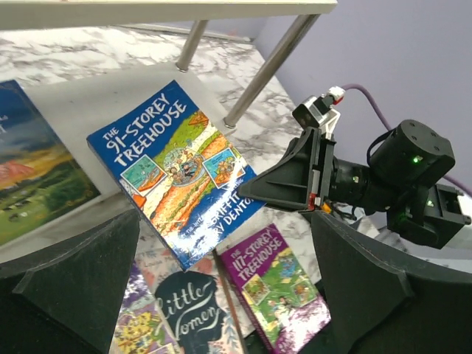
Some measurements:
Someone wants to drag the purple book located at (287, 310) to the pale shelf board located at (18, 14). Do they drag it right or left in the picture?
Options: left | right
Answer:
left
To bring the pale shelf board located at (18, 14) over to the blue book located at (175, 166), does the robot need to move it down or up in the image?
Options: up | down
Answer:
down
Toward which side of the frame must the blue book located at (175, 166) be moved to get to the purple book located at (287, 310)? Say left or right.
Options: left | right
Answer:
right
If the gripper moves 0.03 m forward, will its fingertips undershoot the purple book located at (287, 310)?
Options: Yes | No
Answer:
Yes
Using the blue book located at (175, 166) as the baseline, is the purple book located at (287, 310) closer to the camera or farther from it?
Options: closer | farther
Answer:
farther
